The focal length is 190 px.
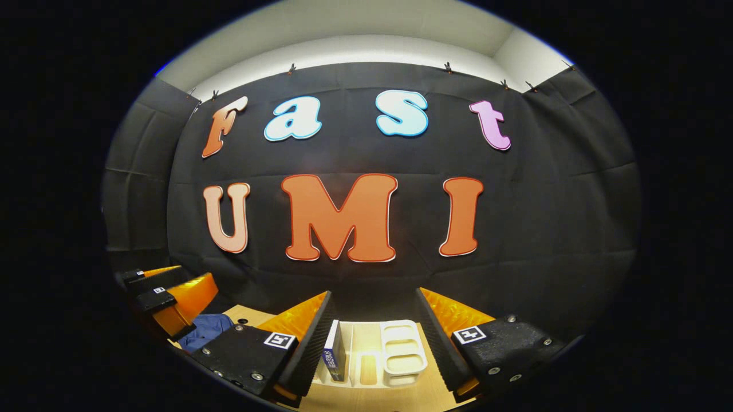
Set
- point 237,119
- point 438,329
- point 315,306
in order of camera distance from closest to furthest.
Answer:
point 438,329, point 315,306, point 237,119

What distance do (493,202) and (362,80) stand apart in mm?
725

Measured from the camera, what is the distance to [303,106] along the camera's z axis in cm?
54.9

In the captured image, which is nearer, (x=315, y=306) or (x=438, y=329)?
(x=438, y=329)

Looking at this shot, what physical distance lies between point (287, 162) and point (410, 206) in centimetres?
42.4

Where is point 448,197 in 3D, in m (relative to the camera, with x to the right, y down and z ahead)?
(0.248, -0.045, 0.526)

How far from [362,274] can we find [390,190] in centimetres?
31.2

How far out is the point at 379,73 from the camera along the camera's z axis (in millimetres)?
548

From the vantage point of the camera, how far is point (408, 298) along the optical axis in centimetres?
56.3

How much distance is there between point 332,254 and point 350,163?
31.8cm

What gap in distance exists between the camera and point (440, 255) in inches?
21.23

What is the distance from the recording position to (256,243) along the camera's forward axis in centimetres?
54.4

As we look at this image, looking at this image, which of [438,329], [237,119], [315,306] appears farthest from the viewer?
[237,119]

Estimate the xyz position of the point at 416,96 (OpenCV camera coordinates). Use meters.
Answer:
(0.181, -0.490, 0.548)

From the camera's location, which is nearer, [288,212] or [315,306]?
[315,306]

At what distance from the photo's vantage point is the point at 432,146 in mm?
532

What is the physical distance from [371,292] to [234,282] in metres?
0.617

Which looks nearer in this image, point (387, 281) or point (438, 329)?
point (438, 329)

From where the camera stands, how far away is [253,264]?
1.830 ft

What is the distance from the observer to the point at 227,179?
0.525 meters

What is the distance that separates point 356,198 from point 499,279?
669 millimetres

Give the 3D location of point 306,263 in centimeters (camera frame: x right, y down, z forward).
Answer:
(-20.3, 19.8, 55.3)

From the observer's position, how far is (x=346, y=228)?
529mm
